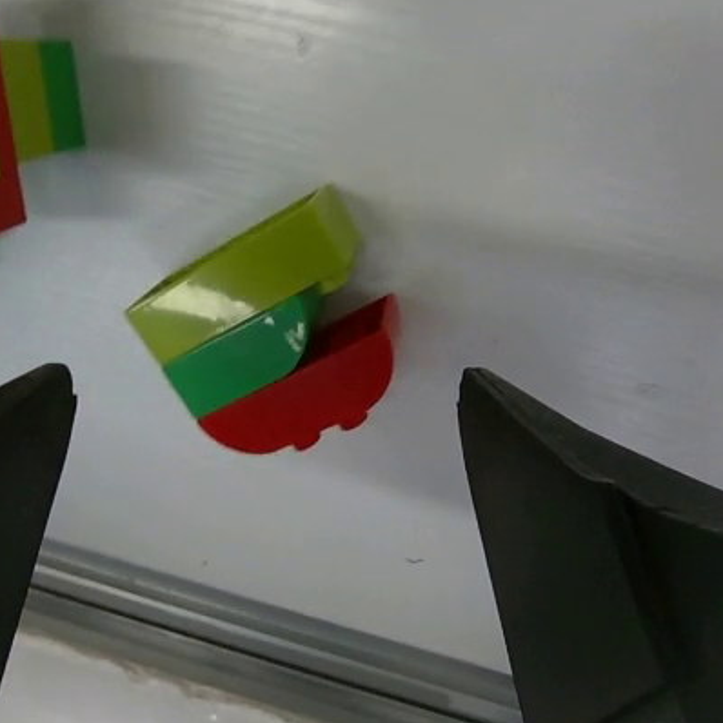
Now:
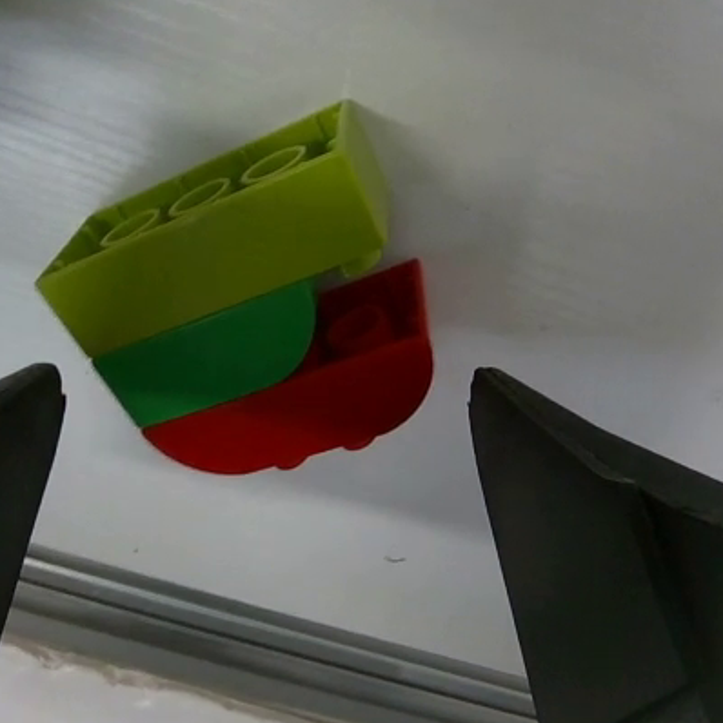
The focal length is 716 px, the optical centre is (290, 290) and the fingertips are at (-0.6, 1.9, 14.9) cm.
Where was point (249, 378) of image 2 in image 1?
[267, 372]
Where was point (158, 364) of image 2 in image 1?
[205, 365]
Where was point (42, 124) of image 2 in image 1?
[134, 220]
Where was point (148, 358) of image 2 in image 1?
[198, 361]
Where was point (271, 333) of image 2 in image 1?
[278, 335]
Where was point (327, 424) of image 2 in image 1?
[324, 405]
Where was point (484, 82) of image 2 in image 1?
[417, 165]
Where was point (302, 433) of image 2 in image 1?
[308, 414]
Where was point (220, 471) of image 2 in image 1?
[254, 451]
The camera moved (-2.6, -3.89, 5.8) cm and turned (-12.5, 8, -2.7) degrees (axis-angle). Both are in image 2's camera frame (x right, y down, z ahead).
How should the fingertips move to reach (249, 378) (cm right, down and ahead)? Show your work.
Same point in image 1: (267, 372)
Lens distortion: small
Corrected for the turn = (267, 372) rotated by (12.5, -8, 2.7) degrees = (165, 211)
Disparity in y = 211 - 378 = -167 px
Pixels from centre = 211 - 290 = -79 px
Depth = (focal length * move down - pixels from centre * move ahead) / disparity = (716 * (-3.89) - (-79) * 5.8) / (-167) = (-2785.24 - (-458.2)) / (-167) = -2327.04 / (-167) = 13.9 cm
Right of the camera = (x - centre x) * depth / focal length = (249 - 290) * 13.9 / 716 = -0.8 cm
Down from the camera = (y - centre y) * depth / focal length = (378 - 290) * 13.9 / 716 = 1.7 cm
From the fingertips = (right, down, depth) - fingertips = (-0.8, 1.7, 13.9) - (-0.6, 1.9, 14.9) = (-0.2, -0.2, -1.0) cm
Between the fingers? yes
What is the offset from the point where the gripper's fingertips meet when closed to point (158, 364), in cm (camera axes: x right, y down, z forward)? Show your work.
Same point in image 1: (205, 365)
Lens distortion: small
Corrected for the turn = (205, 365) rotated by (12.5, -8, 2.7) degrees = (101, 201)
Disparity in y = 201 - 364 = -163 px
Pixels from centre = 201 - 290 = -89 px
Depth = (focal length * move down - pixels from centre * move ahead) / disparity = (716 * (-3.89) - (-89) * 5.8) / (-163) = (-2785.24 - (-516.2)) / (-163) = -2269.04 / (-163) = 13.9 cm
Right of the camera = (x - centre x) * depth / focal length = (158 - 290) * 13.9 / 716 = -2.6 cm
Down from the camera = (y - centre y) * depth / focal length = (364 - 290) * 13.9 / 716 = 1.4 cm
From the fingertips = (right, down, depth) - fingertips = (-2.6, 1.4, 13.9) - (-0.6, 1.9, 14.9) = (-2.0, -0.5, -1.0) cm
Between the fingers? maybe
